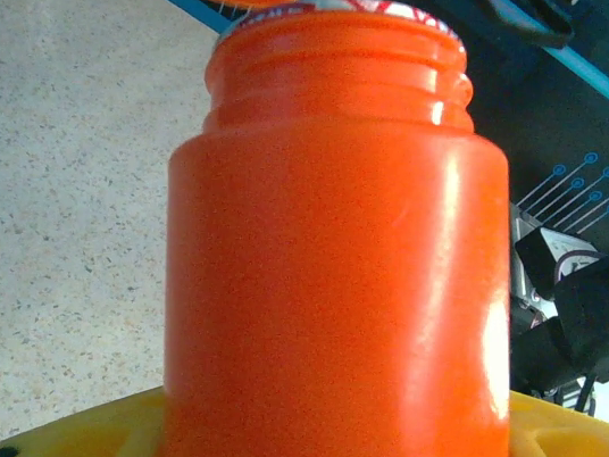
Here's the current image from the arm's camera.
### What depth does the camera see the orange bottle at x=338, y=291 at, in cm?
About 5.1 cm

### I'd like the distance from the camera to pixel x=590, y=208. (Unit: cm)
About 65.5 cm

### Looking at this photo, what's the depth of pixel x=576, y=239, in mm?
About 612 mm

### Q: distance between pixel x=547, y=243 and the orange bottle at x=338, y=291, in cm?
About 60.3 cm

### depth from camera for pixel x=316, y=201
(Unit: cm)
About 5.2 cm

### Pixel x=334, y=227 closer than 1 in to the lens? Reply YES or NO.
NO

